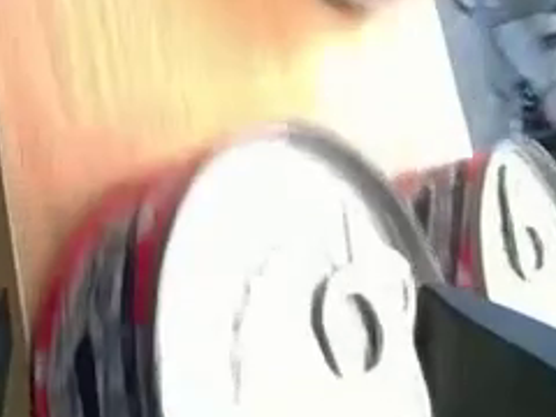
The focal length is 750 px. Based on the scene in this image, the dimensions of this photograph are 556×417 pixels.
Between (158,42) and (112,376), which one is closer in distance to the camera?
(112,376)

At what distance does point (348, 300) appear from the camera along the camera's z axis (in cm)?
12.8

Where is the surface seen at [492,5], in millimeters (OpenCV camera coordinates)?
(817, -794, 3082)

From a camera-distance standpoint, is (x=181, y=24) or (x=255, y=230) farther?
(x=181, y=24)

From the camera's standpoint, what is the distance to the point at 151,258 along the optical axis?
0.10 metres

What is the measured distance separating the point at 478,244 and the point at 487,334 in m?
0.09

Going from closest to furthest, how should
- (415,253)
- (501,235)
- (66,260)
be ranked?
(66,260)
(415,253)
(501,235)

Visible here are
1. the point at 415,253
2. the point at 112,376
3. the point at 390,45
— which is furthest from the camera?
the point at 390,45

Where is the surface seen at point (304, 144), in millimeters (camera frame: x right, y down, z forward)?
(4, -11, 130)

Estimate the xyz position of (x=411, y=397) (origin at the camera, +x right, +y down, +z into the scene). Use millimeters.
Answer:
(22, 32, 135)

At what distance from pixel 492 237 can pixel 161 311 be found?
10.6 cm

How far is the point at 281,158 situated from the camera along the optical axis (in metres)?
0.12

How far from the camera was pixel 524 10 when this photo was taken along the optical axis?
3.35m

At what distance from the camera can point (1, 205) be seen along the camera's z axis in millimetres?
121

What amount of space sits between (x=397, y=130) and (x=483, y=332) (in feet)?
0.47

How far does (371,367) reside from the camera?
0.13 m

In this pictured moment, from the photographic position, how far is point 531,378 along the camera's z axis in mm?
85

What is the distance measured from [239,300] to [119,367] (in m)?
0.02

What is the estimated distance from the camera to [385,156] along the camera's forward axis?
0.22 m

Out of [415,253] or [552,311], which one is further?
[552,311]

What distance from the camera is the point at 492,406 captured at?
0.304 ft

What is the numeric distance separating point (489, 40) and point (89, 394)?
3.04 metres

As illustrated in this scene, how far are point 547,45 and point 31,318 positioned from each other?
354.5cm
